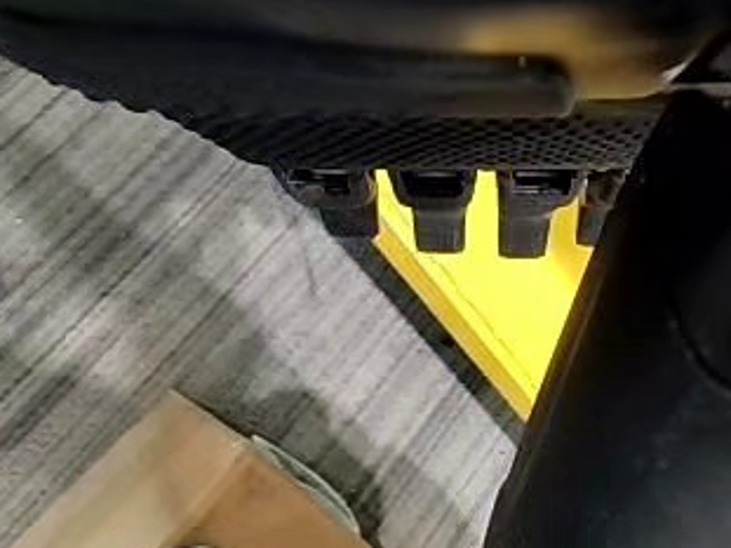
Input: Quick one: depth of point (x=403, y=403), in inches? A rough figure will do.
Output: 28
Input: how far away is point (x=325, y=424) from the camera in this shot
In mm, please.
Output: 679
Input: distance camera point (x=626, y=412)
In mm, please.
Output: 64
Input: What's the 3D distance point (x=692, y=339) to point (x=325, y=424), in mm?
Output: 639
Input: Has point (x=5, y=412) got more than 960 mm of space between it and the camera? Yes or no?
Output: No
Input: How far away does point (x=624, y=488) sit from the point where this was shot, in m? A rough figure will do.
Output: 0.06
